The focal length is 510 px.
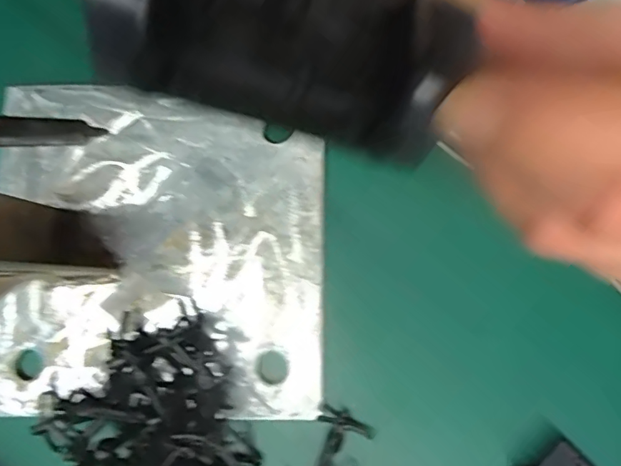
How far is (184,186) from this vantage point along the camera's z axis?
0.306 m

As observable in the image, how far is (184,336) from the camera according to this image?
295mm

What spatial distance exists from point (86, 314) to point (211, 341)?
7.5 cm

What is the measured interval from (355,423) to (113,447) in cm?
12.8

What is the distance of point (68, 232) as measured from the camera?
0.297m

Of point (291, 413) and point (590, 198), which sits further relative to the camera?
point (291, 413)

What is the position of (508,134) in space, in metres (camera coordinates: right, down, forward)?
(0.038, -0.019, 0.097)

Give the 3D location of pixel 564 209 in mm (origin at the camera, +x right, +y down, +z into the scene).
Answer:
(60, -6, 121)

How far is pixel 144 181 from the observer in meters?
0.306

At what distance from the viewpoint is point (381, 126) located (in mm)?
109

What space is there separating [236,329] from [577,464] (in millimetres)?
198

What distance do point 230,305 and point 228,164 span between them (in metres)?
0.084

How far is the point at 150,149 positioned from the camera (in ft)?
1.007

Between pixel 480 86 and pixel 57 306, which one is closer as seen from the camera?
pixel 480 86

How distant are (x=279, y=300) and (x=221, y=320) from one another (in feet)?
0.117

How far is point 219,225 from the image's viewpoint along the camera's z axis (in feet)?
0.995

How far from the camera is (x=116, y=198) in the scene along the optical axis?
1.004 ft

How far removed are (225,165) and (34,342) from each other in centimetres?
15.1

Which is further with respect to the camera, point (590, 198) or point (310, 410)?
point (310, 410)

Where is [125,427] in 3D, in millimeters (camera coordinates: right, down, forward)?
(-97, 102, 271)

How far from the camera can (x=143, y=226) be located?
0.985 feet
